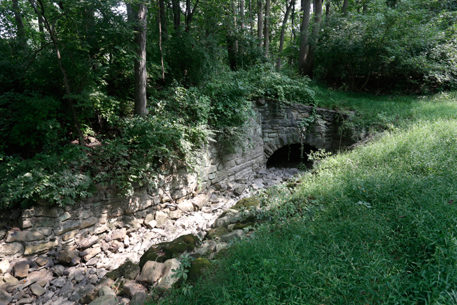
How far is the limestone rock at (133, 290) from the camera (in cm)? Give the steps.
Edges: (124, 293), (142, 284)
True size ~ 25.6 cm
Apparent size = sqrt((142 - 124)**2 + (293 - 284)**2) = 20 px
Focal length ~ 230 px
Depth = focal length * true size / apparent size = 230 * 25.6 / 20 = 294.4 cm
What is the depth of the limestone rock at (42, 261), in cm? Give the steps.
Edges: (35, 261), (48, 261)
True size ~ 20.6 cm
Apparent size = 48 - 35 = 13 px
Depth = focal length * true size / apparent size = 230 * 20.6 / 13 = 364.5 cm
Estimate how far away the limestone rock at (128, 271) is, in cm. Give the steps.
Edges: (117, 269), (139, 269)
True size ~ 34.3 cm
Apparent size = 139 - 117 = 22 px
Depth = focal length * true size / apparent size = 230 * 34.3 / 22 = 358.6 cm
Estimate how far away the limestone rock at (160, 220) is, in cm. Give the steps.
Edges: (160, 210), (160, 227)
True size ~ 37.6 cm
Apparent size = 227 - 210 = 17 px
Depth = focal length * true size / apparent size = 230 * 37.6 / 17 = 508.7 cm
